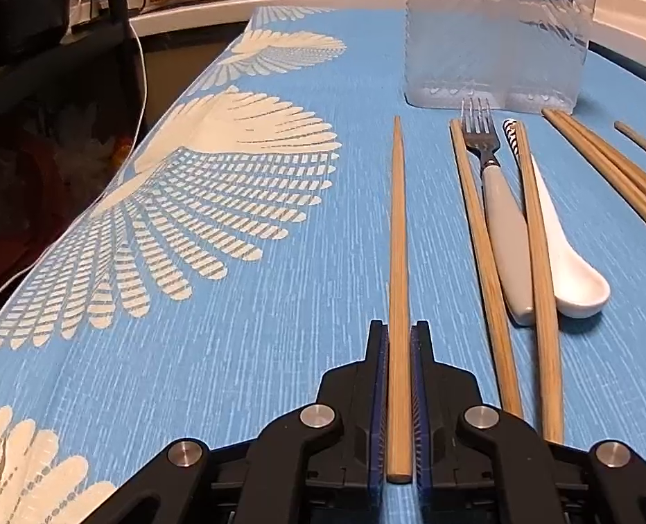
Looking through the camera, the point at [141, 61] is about 70 cm away.
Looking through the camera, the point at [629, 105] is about 30 cm away.
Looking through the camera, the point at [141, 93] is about 72 cm away.
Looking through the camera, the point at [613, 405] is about 10 cm away.
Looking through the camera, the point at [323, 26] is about 55 cm away.
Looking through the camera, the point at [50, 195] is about 58 cm away.
